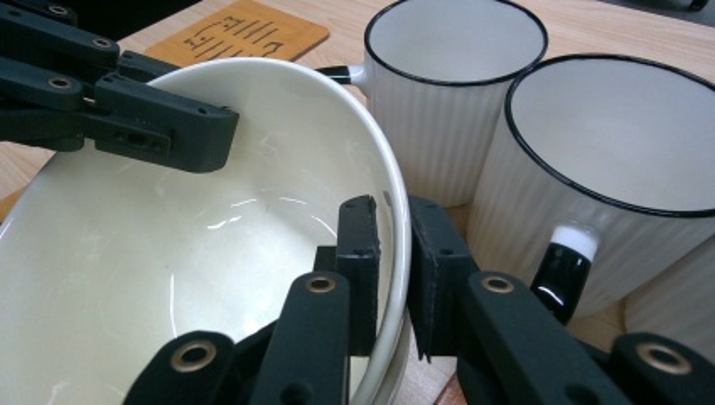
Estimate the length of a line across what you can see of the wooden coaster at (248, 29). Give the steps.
True span ~ 15.9 cm
Edge pixels: (171, 36), (321, 27)
Span in the image = sqrt((321 - 171)**2 + (36 - 27)**2) = 150 px
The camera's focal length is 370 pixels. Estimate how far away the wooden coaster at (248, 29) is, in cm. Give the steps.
Depth = focal length * true span / span in the image = 370 * 15.9 / 150 = 39.2 cm
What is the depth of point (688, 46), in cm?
31.9
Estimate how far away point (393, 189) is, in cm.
8.1
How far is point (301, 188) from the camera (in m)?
0.146
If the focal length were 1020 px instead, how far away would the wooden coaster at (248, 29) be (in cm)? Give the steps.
Depth = focal length * true span / span in the image = 1020 * 15.9 / 150 = 108.1 cm
